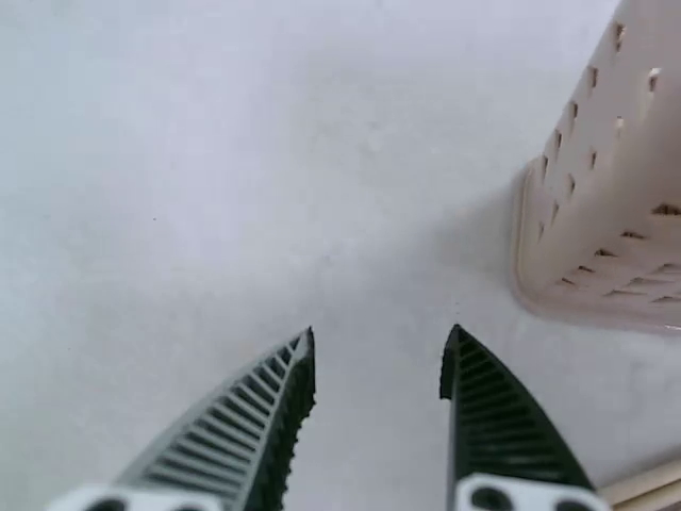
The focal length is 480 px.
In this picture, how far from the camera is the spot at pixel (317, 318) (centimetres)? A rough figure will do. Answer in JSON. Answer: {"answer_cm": 20}
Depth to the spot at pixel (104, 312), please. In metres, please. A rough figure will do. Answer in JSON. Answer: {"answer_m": 0.21}
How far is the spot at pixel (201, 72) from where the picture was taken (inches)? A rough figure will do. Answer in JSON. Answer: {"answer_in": 9}
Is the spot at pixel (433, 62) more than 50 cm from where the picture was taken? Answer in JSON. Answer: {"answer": false}
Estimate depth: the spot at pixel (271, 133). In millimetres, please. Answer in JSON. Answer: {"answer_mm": 224}
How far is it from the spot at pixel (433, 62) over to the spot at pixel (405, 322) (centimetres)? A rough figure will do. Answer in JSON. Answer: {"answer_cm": 12}
